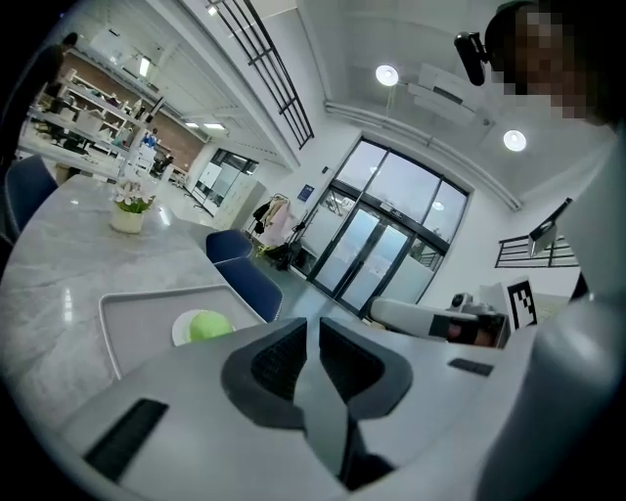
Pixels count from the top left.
Prompt: Would point (392, 232) be more than 6ft from the camera in this shot?
Response: Yep

Prompt: Would point (191, 201) be more than 7ft from the camera in this shot?
Response: Yep

Prompt: Would point (398, 283) be more than 20ft from the camera in this shot?
Response: Nope

